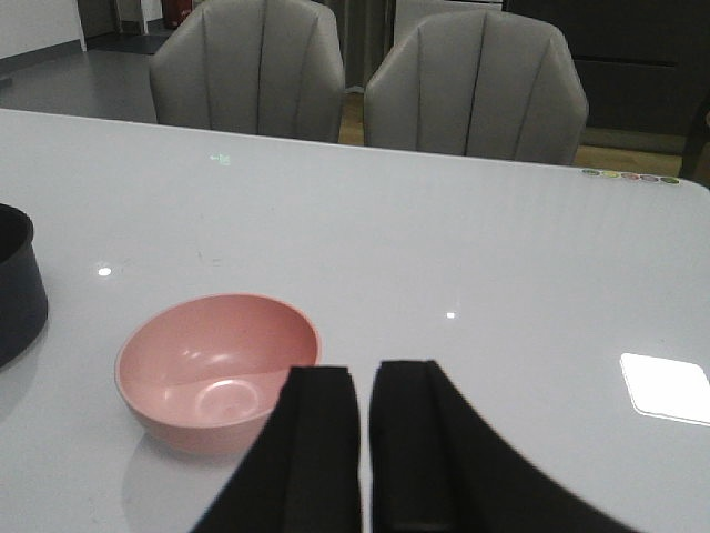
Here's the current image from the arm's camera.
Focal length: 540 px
Measured in 3D, the distance from the surface at <460, 110> to the surface at <223, 128> is 60 cm.
The actual distance between the surface at <643, 193> and the surface at <277, 294> is close to 55 cm.
Measured from the camera, the surface at <564, 180> is 80 cm away.
In camera coordinates, the surface at <460, 110> has a depth of 128 cm.
